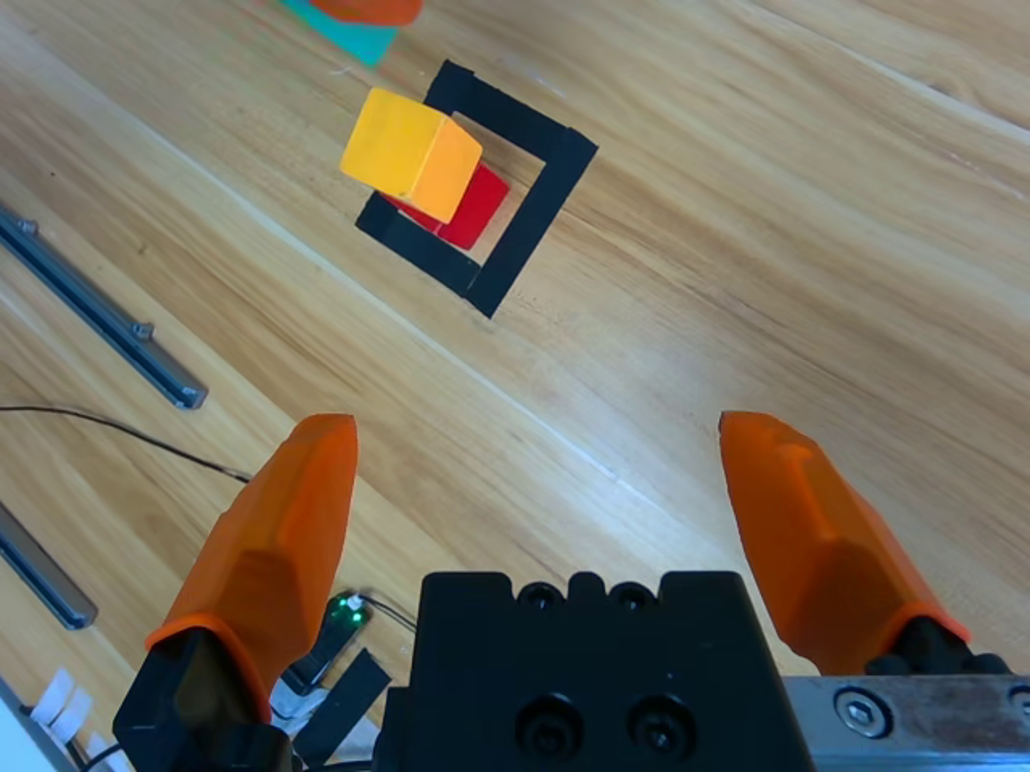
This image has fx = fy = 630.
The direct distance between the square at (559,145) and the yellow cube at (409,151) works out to 9.4 cm.
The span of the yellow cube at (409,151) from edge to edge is 5.3 cm.
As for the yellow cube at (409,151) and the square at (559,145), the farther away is the square.
